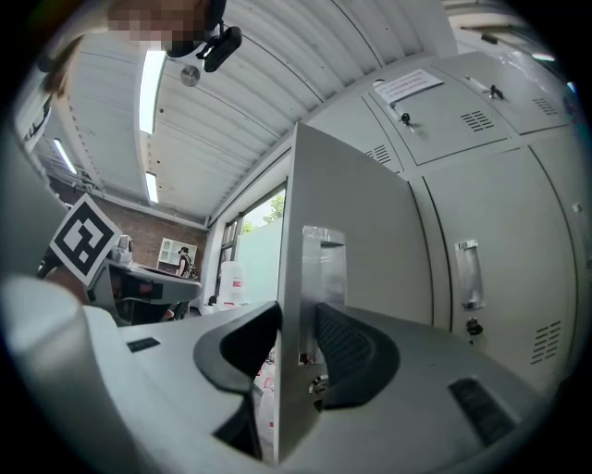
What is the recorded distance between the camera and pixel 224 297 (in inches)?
52.27

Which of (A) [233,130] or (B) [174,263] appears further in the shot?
(B) [174,263]

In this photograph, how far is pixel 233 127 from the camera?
1464mm

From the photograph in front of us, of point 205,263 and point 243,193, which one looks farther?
point 205,263

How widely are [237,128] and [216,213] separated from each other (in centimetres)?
269.9

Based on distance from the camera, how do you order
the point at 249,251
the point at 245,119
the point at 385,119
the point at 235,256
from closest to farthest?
the point at 385,119, the point at 245,119, the point at 249,251, the point at 235,256

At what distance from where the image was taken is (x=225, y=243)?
3611 millimetres

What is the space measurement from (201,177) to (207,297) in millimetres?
3020

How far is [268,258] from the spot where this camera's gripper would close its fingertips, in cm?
192.8

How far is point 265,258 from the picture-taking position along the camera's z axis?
2014 millimetres

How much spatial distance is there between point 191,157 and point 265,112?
60.59 inches

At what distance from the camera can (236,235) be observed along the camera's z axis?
10.004 feet

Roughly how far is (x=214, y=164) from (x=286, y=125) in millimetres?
1437

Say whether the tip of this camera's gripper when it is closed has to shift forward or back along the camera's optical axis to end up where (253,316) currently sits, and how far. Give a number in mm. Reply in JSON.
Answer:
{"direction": "back", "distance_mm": 35}

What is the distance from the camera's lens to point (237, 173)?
2340mm

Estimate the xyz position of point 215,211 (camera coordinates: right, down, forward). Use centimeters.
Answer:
(-232.1, -64.7, 367.0)

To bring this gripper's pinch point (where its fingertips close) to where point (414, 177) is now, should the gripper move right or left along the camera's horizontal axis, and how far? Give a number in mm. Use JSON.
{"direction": "right", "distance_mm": 255}

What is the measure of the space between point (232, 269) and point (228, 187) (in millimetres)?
2051

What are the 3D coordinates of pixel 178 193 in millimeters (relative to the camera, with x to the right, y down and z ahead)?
(-2950, -1028, 2820)

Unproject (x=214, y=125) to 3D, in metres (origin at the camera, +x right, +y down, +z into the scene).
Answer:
(-1.080, -1.422, 1.396)

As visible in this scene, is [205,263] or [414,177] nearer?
[414,177]

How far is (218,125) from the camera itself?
140.7cm

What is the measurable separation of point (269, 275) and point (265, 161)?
5.276ft

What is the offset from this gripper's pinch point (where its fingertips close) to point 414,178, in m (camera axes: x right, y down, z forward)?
(0.255, -0.170, 0.123)

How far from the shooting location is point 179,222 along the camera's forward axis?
3.72m

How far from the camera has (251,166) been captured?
2.17 m

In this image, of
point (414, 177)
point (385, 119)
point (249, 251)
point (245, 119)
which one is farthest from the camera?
point (249, 251)
